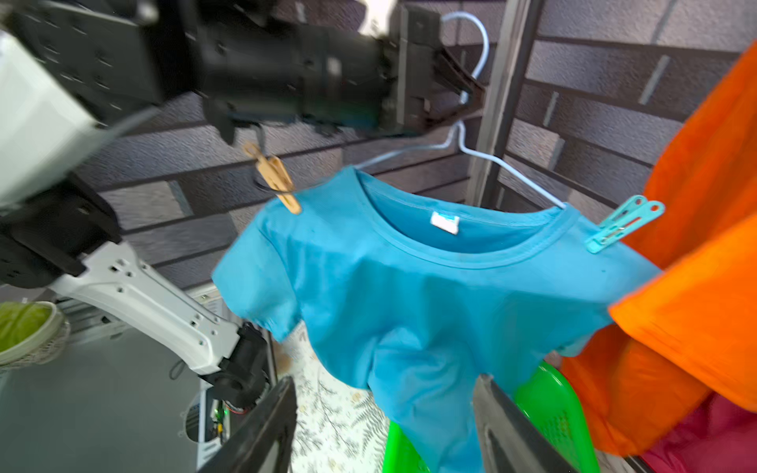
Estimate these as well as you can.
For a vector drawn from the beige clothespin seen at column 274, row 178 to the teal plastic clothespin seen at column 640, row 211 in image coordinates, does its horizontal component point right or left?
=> right
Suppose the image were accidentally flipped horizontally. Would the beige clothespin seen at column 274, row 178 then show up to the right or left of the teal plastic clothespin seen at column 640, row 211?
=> right
